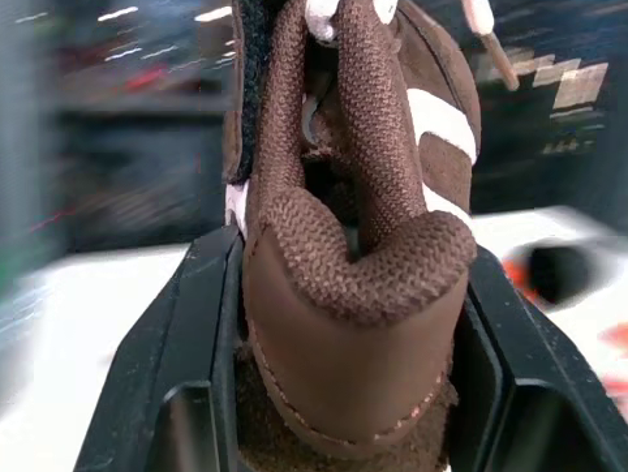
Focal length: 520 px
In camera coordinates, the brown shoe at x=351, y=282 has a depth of 6 cm.
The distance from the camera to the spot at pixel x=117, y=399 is 6 cm.
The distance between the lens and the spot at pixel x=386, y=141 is 7 cm.
